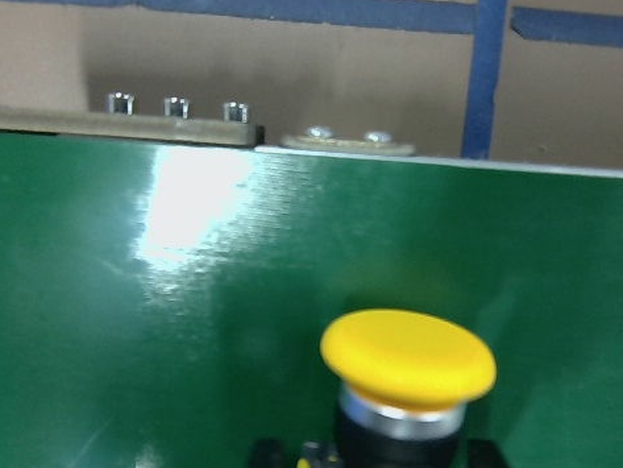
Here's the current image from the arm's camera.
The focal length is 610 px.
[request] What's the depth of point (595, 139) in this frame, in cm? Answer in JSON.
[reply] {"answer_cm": 21.5}
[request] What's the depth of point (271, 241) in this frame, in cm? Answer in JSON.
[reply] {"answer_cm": 15.8}
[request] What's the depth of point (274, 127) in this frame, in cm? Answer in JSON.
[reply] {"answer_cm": 21.9}
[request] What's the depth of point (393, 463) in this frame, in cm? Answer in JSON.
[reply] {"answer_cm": 13.8}
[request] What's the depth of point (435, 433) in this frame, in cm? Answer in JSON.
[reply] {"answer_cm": 13.8}
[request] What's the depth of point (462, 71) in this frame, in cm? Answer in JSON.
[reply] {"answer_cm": 21.3}
